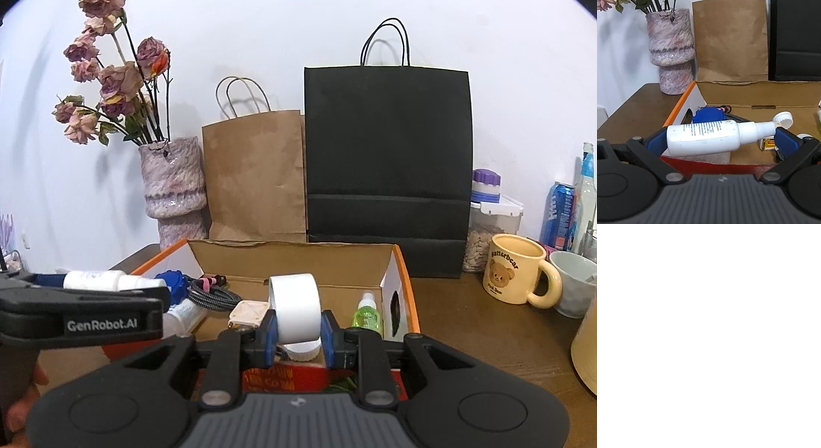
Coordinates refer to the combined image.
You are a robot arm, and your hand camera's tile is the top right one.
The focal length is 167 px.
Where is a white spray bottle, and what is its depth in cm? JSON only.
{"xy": [711, 137], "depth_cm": 12.5}
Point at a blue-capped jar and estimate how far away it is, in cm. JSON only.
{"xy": [708, 114], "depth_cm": 26.1}
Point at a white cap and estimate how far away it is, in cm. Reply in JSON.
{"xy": [783, 118], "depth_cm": 29.2}
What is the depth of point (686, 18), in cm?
40.9
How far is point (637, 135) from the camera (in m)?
0.314
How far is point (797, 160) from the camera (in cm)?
7.0
